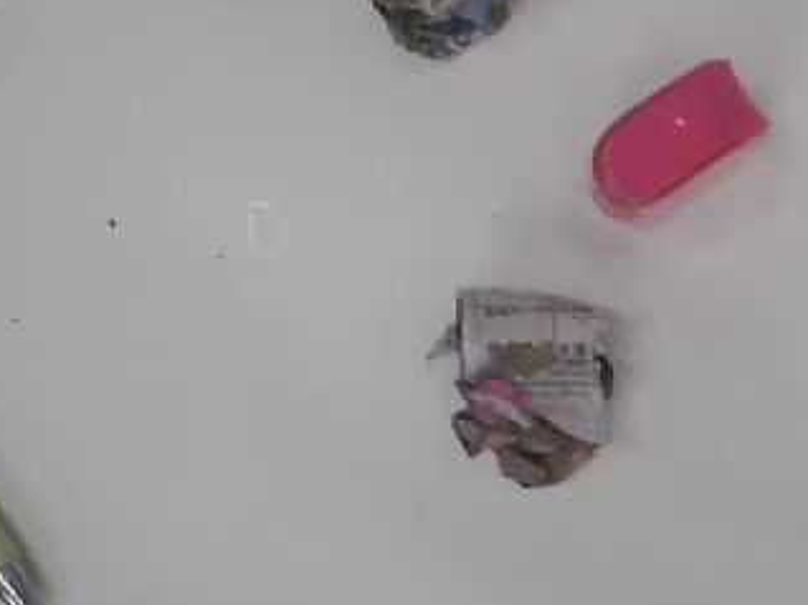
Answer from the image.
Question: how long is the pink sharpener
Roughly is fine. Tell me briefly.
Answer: At its longest, the pink sharpener measures roughly 4 centimetres.

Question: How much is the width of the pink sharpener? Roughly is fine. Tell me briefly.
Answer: The real width of the pink sharpener is roughly 2 centimetres.

